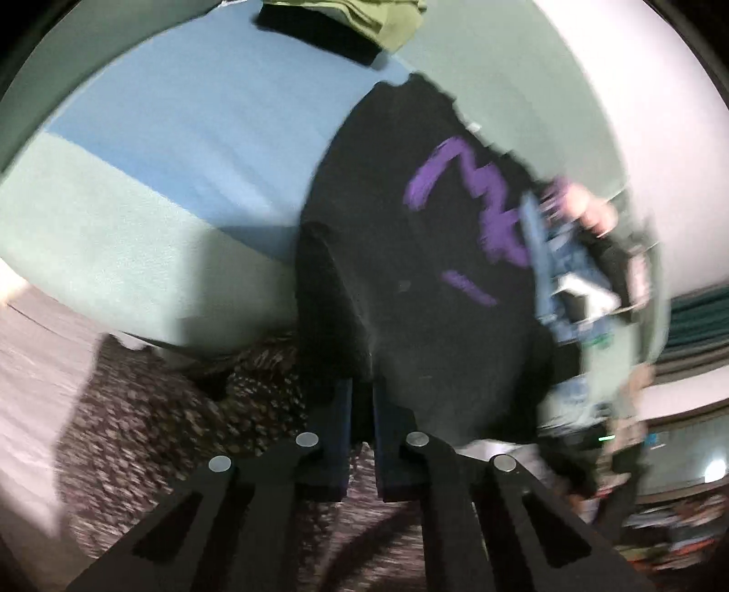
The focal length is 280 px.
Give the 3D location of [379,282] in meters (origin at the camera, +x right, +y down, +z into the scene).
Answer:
(0.016, -0.020, 0.238)

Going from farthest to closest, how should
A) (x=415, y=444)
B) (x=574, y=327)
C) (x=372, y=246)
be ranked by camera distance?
1. (x=574, y=327)
2. (x=372, y=246)
3. (x=415, y=444)

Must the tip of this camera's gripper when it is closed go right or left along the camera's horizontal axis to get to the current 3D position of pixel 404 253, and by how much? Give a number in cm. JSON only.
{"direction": "right", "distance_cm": 4.1}

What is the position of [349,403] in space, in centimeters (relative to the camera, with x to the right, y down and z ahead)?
(-0.4, 3.5, 9.6)

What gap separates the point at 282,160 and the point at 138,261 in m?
0.14

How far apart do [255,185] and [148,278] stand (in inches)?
4.18

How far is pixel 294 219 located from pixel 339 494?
7.68 inches

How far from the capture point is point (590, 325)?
1.682 feet

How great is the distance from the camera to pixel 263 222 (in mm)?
194

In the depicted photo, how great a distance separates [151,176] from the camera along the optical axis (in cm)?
14.1

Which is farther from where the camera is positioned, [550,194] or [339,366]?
[550,194]

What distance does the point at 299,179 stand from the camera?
0.711 ft

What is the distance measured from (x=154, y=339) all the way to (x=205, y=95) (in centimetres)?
21.1

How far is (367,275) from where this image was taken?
23.1cm

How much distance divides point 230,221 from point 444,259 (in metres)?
0.22

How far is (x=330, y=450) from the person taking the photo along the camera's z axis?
7.3 cm

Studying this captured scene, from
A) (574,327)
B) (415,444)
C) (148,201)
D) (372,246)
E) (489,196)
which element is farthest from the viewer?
(574,327)

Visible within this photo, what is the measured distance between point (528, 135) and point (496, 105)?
12.8 cm

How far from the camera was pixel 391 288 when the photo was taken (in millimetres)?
245

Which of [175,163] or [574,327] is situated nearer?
[175,163]

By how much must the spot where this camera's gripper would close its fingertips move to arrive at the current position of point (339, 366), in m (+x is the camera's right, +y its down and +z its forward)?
(-0.011, -0.003, 0.015)

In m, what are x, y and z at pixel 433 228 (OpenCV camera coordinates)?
(0.077, -0.084, 0.288)

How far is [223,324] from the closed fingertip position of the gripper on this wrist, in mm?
107

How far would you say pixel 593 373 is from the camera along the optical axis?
56.5 cm

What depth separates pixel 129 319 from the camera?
0.14 metres

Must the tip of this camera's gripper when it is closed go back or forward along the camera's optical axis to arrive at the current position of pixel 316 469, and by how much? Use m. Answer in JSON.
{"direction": "back", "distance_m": 0.064}
